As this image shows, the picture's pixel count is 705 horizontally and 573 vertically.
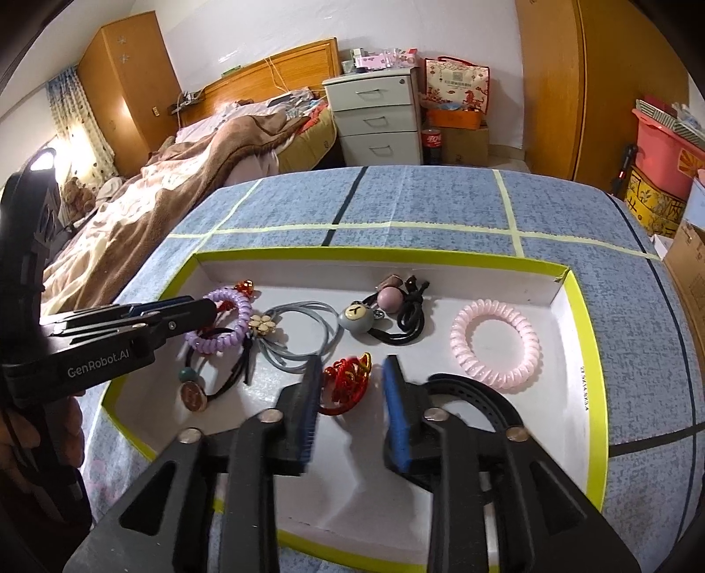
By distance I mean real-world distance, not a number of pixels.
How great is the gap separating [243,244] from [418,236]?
6.53 inches

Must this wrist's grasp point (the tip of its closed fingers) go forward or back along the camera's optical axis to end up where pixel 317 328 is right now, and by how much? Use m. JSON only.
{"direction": "forward", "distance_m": 0.034}

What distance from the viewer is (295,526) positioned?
8.9cm

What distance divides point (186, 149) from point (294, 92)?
0.73 m

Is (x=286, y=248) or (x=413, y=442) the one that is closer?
(x=413, y=442)

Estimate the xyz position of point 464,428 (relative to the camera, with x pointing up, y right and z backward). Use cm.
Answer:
(-3.9, 3.4, -6.8)

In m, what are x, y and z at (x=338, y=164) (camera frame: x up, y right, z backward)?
(0.670, -0.063, -1.271)

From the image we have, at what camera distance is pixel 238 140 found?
68.0 centimetres

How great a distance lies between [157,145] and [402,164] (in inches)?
73.67

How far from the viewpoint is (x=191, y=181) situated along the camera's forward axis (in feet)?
2.13

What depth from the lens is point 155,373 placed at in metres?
0.16

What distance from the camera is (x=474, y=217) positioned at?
8.02 inches

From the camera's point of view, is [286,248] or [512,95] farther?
[512,95]

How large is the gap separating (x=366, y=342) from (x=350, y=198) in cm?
16.5

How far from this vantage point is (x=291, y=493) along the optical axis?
0.10 metres

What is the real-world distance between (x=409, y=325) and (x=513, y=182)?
0.687 ft

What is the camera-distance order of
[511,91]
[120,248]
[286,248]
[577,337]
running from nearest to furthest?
[577,337], [286,248], [120,248], [511,91]

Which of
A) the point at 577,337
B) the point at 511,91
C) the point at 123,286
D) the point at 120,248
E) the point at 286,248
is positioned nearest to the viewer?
the point at 577,337

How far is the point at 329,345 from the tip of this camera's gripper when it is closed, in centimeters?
2.8

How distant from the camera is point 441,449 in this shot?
63 mm

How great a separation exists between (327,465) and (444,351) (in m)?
0.08

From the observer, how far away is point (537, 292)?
0.438 ft

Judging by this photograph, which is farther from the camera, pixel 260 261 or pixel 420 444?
pixel 260 261

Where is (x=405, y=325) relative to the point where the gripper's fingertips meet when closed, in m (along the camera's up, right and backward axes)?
(0.020, 0.029, -0.017)

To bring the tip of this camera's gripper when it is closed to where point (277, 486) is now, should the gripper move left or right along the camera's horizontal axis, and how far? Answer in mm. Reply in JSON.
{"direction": "left", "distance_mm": 37}

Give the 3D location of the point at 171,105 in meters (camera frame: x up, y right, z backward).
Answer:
(1.548, -1.451, -1.419)

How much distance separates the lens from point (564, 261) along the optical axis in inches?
6.16
